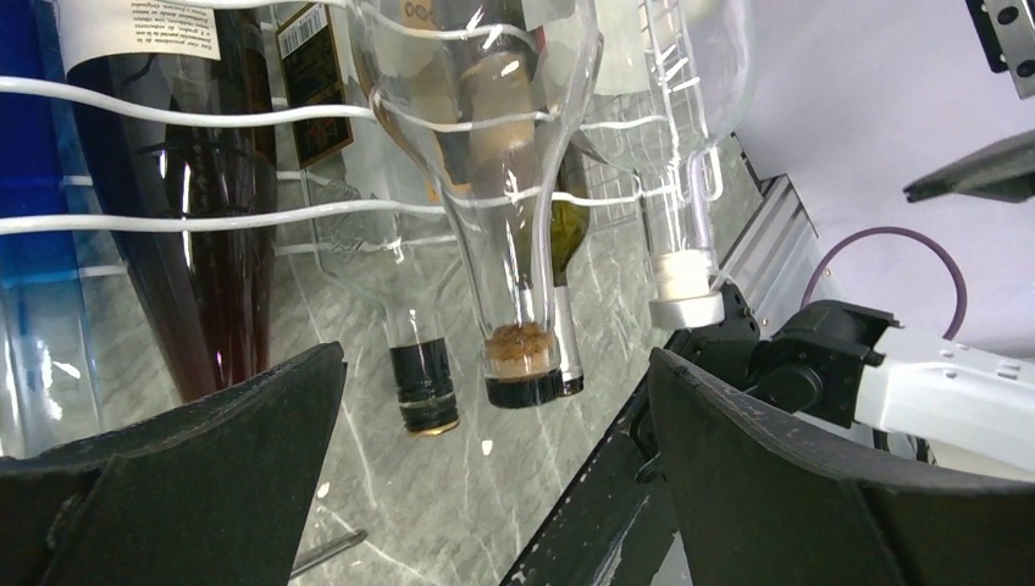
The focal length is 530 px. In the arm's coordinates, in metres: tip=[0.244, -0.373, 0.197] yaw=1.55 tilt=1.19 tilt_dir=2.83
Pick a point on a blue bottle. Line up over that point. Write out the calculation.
Blue bottle: pixel (48, 393)
Where the gripper would land: (316, 380)
Gap right in the image ≈ -0.113 m
Gap up in the image ≈ -0.010 m
Image right, in the arm's axes = (cos(yaw), sin(yaw)) = (cos(1.55), sin(1.55)) = (0.021, 1.000)
Image up, in the arm's axes = (-sin(yaw), cos(yaw)) = (-1.000, 0.021)
Move = gap right · image right + gap up · image up = -0.113 · (0.021, 1.000) + (-0.010) · (-1.000, 0.021) = (0.008, -0.113) m
New position = tip + move = (0.244, -0.373) + (0.008, -0.113) = (0.252, -0.486) m
Distance to move = √(0.008² + (-0.113)²) = 0.113 m
Lined up before the move (within 0.02 m)? 0.113 ≥ 0.02, so no
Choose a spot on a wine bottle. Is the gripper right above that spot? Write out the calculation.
Wine bottle: pixel (166, 55)
Where the gripper would land: (316, 380)
Gap right in the image ≈ -0.089 m
Gap up in the image ≈ 0.114 m
Image right, in the arm's axes = (cos(yaw), sin(yaw)) = (cos(1.55), sin(1.55)) = (0.021, 1.000)
Image up, in the arm's axes = (-sin(yaw), cos(yaw)) = (-1.000, 0.021)
Move = gap right · image right + gap up · image up = -0.089 · (0.021, 1.000) + 0.114 · (-1.000, 0.021) = (-0.116, -0.087) m
New position = tip + move = (0.244, -0.373) + (-0.116, -0.087) = (0.128, -0.460) m
Distance to move = √((-0.116)² + (-0.087)²) = 0.145 m
Lined up (within 0.02 m)? 0.145 ≥ 0.02, so no
